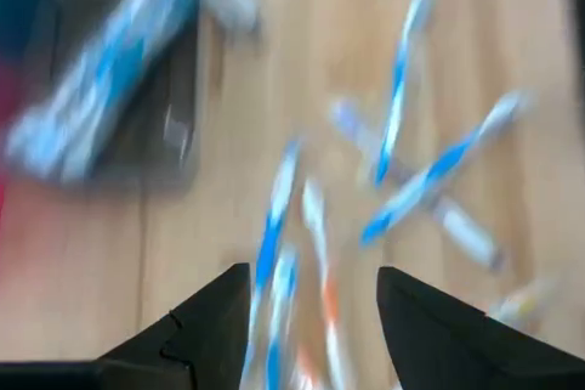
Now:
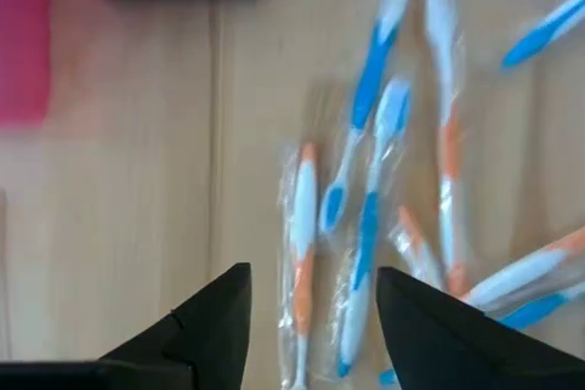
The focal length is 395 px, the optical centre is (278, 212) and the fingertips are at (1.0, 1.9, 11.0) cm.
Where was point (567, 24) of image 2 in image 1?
[399, 212]
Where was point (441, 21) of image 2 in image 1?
[314, 206]
